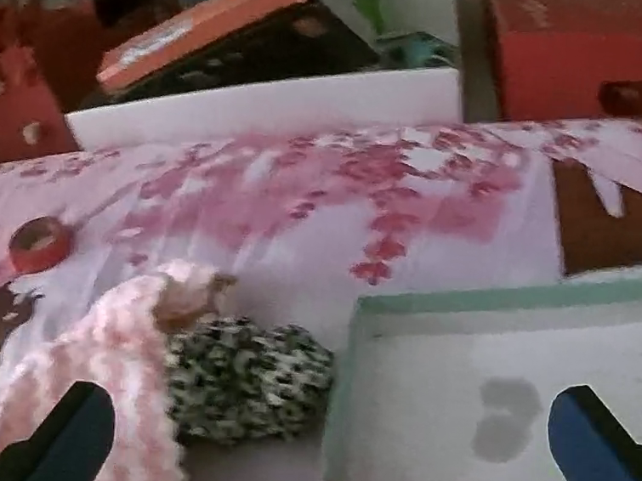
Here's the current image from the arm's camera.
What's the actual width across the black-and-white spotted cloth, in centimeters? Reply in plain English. 6.9 centimeters wide.
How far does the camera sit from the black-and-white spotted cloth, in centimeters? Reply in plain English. Looks like 22.7 centimeters.
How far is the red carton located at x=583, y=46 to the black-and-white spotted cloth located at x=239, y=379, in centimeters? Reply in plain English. Approximately 39.7 centimeters.
